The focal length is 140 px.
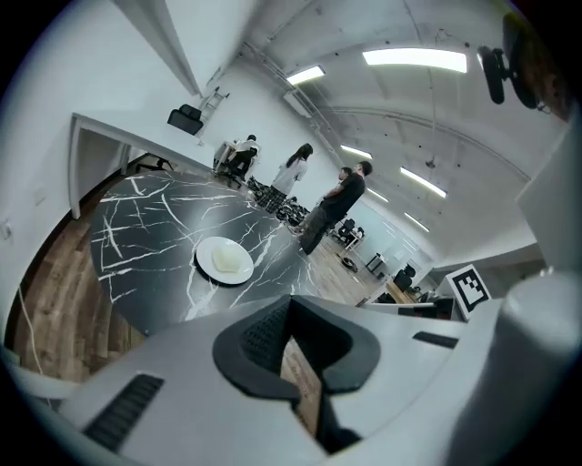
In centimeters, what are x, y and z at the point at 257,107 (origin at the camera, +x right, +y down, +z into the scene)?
(-94.4, -361.3, 313.5)

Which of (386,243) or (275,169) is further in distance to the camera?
(386,243)

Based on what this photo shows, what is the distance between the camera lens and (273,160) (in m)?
4.25

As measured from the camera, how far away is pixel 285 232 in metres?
0.78

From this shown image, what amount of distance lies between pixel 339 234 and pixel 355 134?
4.08 meters

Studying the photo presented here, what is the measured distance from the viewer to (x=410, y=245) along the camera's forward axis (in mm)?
4983

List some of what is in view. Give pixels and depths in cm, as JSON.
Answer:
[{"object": "plate", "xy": [225, 258], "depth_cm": 33.0}]

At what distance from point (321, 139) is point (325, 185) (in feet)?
6.33

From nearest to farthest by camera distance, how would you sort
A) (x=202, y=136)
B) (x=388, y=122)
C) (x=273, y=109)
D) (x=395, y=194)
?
(x=388, y=122) → (x=202, y=136) → (x=273, y=109) → (x=395, y=194)

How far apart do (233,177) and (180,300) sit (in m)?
3.48

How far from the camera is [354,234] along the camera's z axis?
228.31 inches

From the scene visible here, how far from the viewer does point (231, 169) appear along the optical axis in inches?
109.56

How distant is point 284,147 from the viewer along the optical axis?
13.739 feet

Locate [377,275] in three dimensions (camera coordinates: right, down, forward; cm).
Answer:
(392.3, 194.6, 541.7)

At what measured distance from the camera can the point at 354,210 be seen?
637.3cm

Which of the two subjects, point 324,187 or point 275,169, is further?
point 324,187

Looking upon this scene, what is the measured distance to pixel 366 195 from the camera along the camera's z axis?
20.462 ft

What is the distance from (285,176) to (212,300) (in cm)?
220.6
